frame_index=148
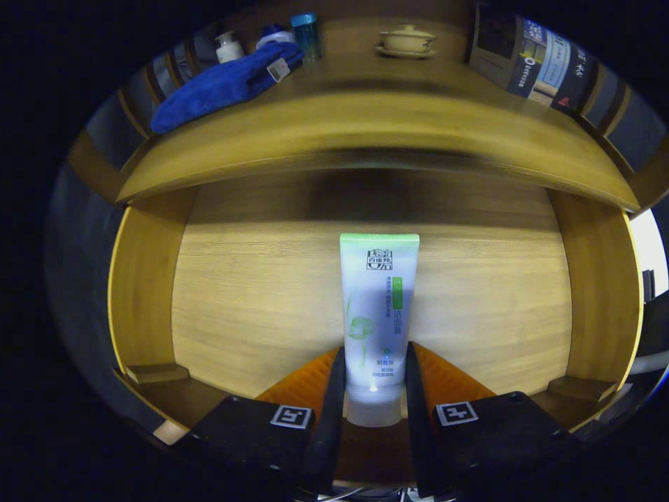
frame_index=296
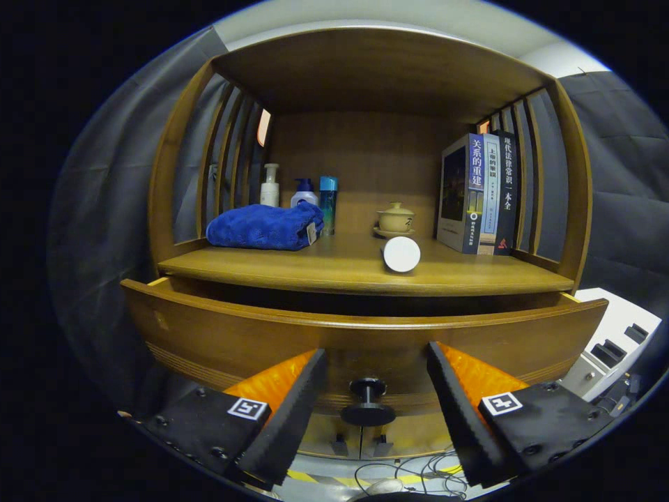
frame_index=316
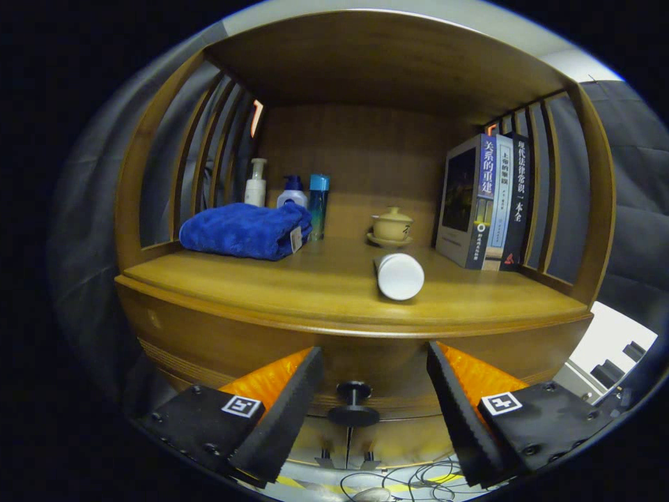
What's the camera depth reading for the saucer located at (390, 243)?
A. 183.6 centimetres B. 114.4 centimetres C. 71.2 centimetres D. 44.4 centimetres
D
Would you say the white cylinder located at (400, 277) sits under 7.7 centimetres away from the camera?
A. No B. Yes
A
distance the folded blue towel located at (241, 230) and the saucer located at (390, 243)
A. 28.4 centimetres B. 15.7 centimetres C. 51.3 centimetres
A
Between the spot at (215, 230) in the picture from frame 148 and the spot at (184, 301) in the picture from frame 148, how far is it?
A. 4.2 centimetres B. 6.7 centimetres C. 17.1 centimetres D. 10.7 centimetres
D
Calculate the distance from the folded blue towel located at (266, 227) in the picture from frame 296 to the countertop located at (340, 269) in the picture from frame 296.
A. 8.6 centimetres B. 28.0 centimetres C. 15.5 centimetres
C
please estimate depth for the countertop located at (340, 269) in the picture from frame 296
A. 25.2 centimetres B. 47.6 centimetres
A
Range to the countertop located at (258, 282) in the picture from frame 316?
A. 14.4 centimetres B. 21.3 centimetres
B
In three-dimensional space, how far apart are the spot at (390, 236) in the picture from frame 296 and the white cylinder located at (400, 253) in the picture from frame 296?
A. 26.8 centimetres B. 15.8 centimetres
A
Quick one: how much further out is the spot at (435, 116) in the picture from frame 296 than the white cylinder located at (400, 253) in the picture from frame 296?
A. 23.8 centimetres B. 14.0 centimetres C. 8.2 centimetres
A
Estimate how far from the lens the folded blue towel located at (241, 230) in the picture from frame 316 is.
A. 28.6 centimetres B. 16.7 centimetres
A
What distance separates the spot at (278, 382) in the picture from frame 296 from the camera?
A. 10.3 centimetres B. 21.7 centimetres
A
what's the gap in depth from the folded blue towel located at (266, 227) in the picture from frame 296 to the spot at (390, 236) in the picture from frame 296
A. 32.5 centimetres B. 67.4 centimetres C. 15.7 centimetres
C
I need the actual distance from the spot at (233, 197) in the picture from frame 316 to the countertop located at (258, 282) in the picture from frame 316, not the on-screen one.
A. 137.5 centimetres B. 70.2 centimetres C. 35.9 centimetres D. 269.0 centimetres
C
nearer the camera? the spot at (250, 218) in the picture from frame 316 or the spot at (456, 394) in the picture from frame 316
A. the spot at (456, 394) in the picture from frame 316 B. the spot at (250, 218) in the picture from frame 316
A
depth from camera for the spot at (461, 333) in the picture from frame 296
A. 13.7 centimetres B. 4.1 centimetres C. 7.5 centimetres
A
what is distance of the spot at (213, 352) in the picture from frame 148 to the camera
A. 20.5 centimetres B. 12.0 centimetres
A
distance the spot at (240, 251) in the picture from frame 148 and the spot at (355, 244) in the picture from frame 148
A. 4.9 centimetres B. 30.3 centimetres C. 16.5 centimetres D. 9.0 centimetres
C
